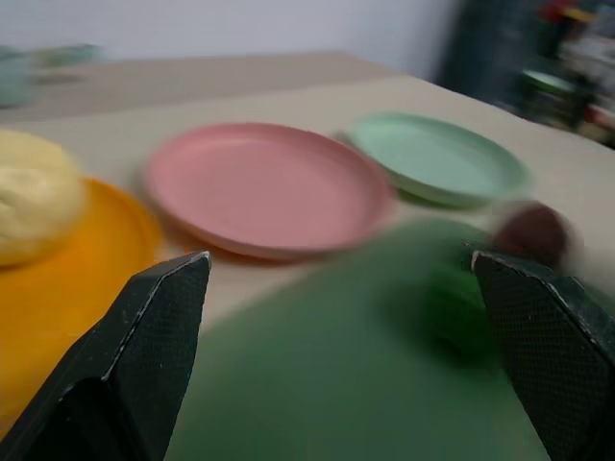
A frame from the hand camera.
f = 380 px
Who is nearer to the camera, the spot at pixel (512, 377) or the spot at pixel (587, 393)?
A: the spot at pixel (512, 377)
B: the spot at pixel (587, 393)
B
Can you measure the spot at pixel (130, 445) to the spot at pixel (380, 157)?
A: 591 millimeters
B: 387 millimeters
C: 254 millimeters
B
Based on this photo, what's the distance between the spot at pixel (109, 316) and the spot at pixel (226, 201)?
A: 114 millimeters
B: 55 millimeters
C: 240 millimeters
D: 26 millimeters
C
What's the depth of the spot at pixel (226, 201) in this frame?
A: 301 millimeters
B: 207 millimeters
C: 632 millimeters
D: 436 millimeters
A
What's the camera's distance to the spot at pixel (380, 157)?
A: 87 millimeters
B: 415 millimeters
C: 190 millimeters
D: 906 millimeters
B
